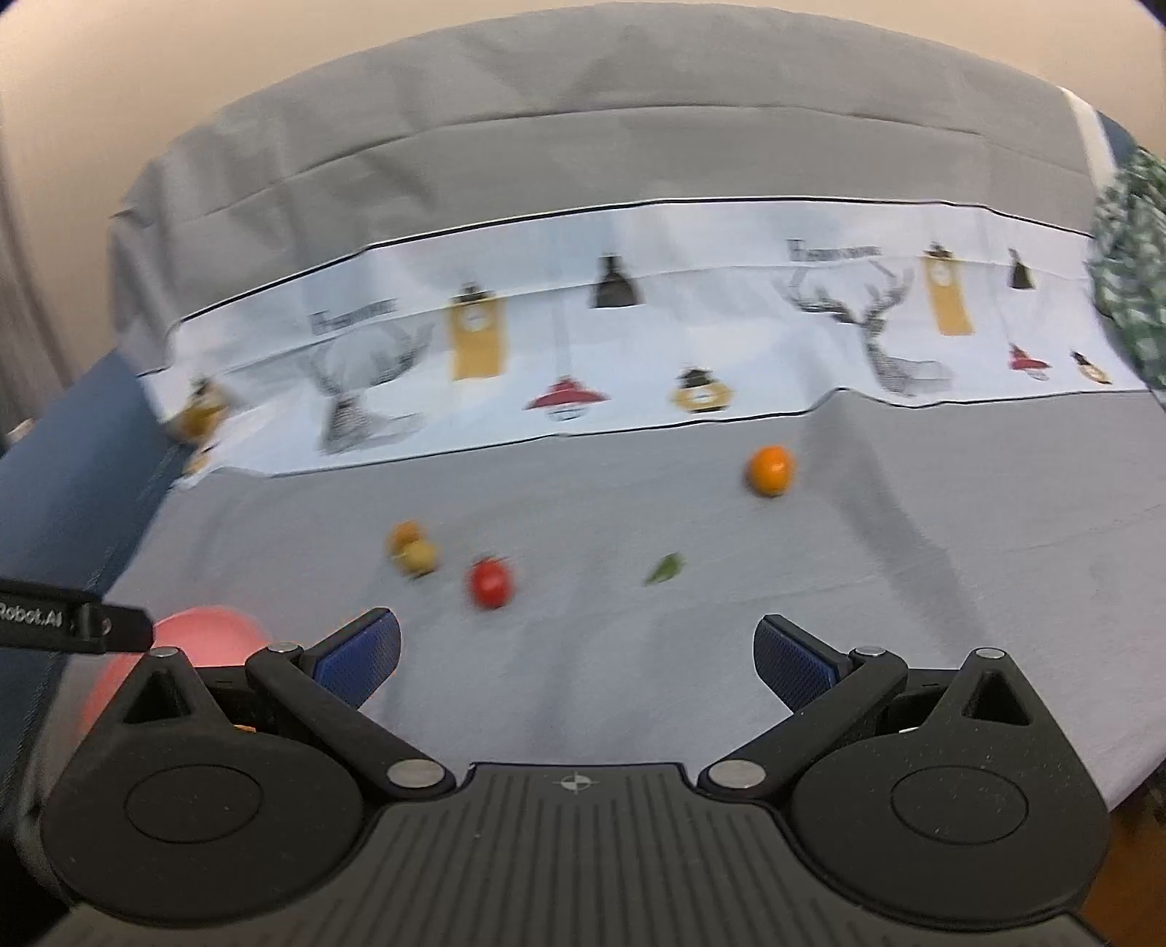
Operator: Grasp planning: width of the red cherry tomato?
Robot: About 1.3 inches.
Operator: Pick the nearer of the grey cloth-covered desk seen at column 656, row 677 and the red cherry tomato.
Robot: The grey cloth-covered desk.
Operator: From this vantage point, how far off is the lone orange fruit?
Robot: About 16.4 inches.
